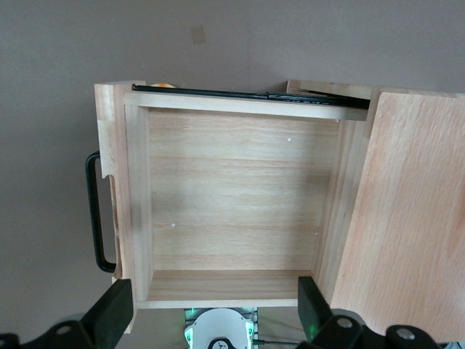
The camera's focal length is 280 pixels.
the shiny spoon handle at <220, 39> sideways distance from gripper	No shiny spoon handle in this image.
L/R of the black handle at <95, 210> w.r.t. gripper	Left.
